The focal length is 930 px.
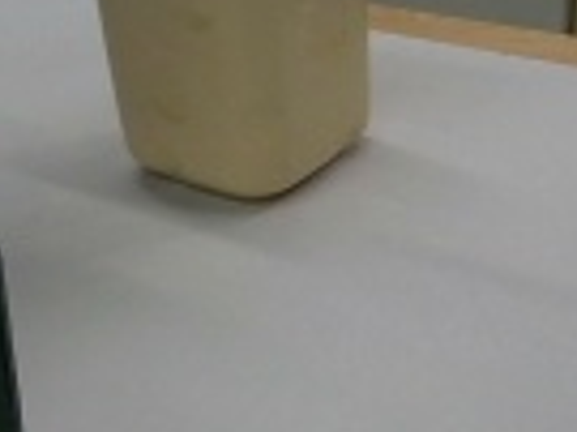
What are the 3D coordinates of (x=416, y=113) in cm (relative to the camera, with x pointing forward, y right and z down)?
(41.5, 5.8, -4.6)

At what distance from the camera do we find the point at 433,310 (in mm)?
288

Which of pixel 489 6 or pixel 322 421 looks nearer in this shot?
pixel 322 421

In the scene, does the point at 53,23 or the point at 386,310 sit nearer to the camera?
the point at 386,310

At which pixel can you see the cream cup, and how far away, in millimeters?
(232, 23), 313 millimeters

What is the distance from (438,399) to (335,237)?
92 millimetres

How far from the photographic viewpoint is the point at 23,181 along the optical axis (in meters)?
0.389

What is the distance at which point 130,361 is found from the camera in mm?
279

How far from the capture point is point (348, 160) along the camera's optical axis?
37.9 cm

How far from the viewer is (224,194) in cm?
35.8

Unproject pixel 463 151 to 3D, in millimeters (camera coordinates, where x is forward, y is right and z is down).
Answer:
(378, 72, -26)

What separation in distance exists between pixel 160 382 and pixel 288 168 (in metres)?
0.108

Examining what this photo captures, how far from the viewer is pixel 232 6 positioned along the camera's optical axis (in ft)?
1.017

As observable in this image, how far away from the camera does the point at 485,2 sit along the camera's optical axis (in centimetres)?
162.1

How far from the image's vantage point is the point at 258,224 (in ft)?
1.123

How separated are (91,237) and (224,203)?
0.050 metres

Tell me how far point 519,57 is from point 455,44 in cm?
7.0
